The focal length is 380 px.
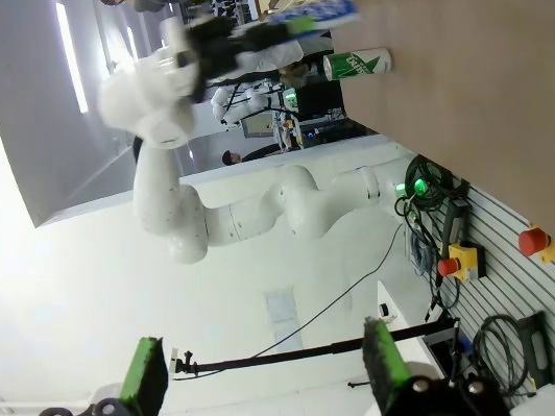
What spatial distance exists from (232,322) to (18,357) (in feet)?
5.992

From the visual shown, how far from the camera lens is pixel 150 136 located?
583 mm

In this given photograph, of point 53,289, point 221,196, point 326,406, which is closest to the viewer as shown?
point 221,196

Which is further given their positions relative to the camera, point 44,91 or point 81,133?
point 81,133

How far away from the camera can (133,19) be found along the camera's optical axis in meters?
4.281

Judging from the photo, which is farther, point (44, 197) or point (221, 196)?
point (44, 197)

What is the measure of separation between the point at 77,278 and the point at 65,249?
0.208 meters

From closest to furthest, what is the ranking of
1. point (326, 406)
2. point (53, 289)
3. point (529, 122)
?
1. point (529, 122)
2. point (53, 289)
3. point (326, 406)

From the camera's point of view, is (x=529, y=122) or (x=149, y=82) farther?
(x=149, y=82)

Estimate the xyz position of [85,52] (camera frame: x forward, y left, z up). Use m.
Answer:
(2.982, 1.788, 1.489)

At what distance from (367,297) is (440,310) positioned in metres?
1.305

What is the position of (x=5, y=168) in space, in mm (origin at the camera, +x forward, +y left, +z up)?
(1810, 1617, 264)

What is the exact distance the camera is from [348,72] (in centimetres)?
69.2

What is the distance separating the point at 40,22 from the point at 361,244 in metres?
2.886

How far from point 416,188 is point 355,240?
1.237m

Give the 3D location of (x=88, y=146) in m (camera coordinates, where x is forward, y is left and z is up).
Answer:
(2.860, 1.596, 0.541)

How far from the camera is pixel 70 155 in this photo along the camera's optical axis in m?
2.546

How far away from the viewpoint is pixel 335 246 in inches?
85.42

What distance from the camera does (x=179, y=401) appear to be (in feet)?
8.664

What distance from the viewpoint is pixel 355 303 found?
7.571 ft

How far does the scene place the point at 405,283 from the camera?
1.294 m

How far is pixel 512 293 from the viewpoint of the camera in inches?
25.49

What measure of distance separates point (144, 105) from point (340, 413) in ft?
8.678
